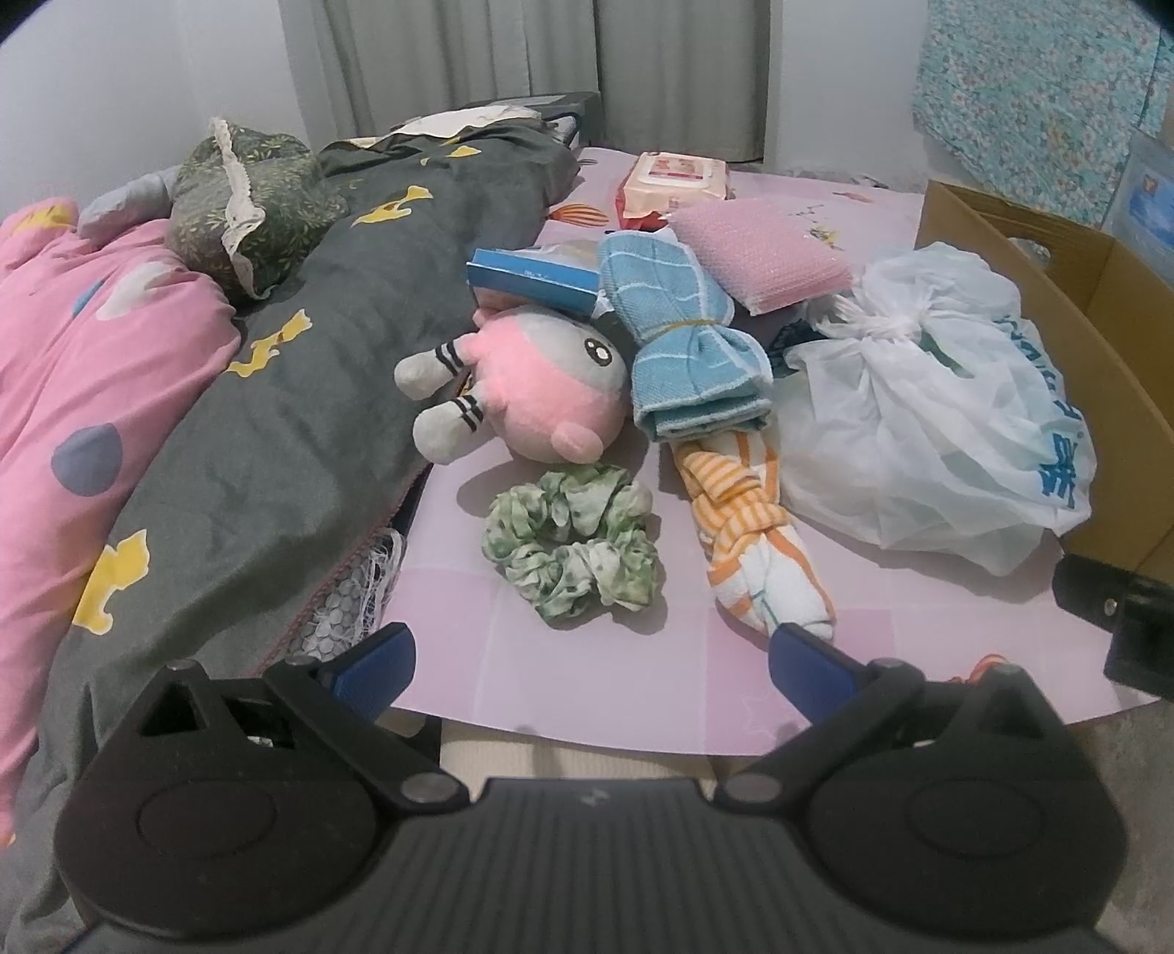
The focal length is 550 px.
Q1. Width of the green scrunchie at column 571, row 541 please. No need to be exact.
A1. Probably around 8cm.

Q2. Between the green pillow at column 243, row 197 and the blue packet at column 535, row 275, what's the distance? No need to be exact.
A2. It's about 36cm.

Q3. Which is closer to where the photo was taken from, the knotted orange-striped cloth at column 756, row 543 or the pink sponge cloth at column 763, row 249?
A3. The knotted orange-striped cloth is nearer the lens.

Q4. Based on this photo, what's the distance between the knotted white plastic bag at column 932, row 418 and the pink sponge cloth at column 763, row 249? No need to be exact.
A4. About 15cm apart.

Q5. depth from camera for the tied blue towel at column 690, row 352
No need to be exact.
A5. It's 26cm away.

